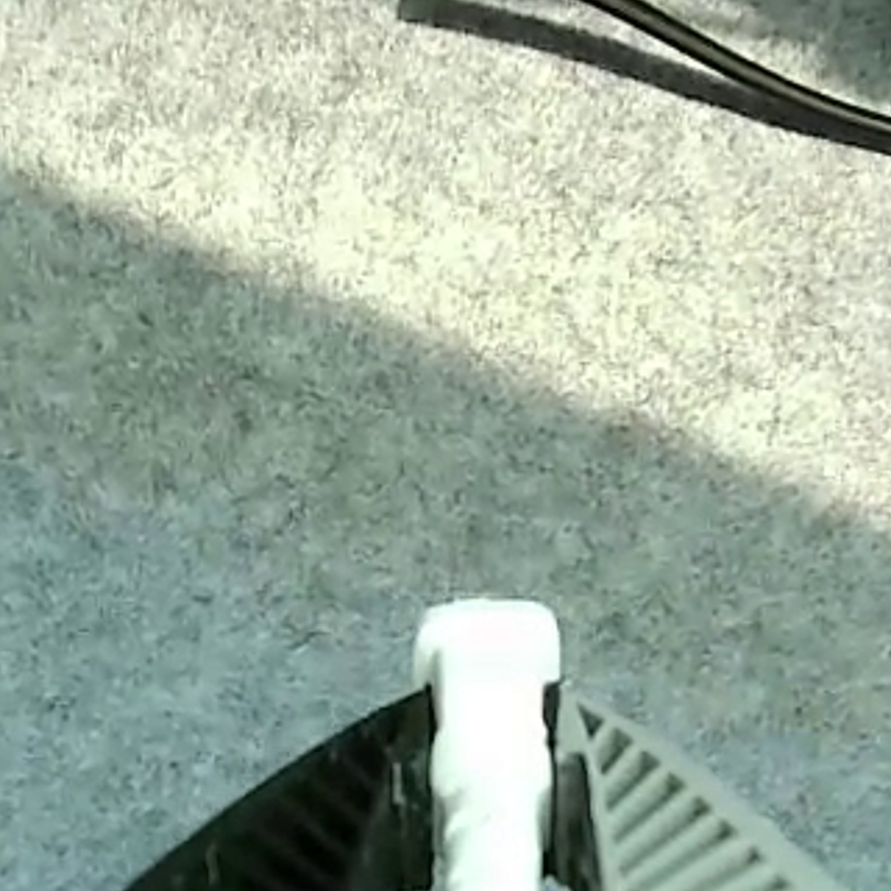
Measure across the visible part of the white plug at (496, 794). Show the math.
Actual size ≈ 1.1 cm
Edges: (432, 794), (549, 794)
Apparent size = 549 − 432 = 117 px
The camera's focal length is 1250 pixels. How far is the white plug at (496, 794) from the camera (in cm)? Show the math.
Distance from the camera = focal length × actual size ÷ apparent size = 1250 × 1.1 ÷ 117 = 11.8 cm
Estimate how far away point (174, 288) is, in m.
0.186
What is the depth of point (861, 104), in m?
0.197
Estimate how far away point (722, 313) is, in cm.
19.6
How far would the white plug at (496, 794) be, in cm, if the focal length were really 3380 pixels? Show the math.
Distance from the camera = focal length × actual size ÷ apparent size = 3380 × 1.1 ÷ 117 = 31.8 cm
